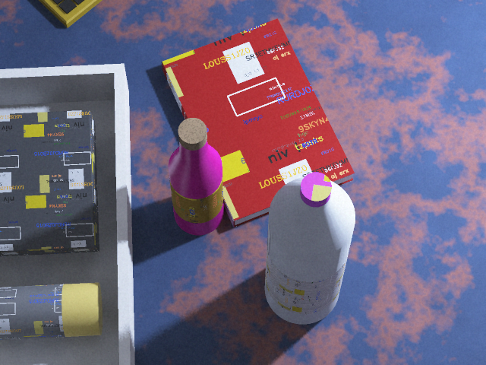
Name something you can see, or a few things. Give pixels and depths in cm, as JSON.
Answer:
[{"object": "bottle", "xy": [307, 248], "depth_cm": 130.8}]

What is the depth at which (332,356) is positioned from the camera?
4.971ft

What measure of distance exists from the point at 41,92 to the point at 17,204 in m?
0.170

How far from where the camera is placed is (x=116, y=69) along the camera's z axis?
5.163ft

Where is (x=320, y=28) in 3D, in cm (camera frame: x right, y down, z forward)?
(9.9, -19.7, 168.2)

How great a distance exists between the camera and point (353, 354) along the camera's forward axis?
4.973ft

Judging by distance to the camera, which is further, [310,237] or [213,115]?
[213,115]

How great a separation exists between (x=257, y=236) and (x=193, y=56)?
9.67 inches

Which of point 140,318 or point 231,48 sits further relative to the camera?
point 231,48

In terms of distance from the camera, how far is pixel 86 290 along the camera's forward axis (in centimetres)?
148.3

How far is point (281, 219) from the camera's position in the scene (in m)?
1.310

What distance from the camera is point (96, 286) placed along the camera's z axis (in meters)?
1.489

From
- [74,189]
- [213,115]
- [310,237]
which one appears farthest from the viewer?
[213,115]

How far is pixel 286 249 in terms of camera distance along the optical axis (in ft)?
4.326

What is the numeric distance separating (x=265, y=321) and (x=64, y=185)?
28.0 cm

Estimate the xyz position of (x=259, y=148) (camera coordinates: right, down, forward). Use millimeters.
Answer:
(20, -41, 1592)

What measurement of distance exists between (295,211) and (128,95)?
420 mm

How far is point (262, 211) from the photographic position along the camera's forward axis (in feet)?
5.163
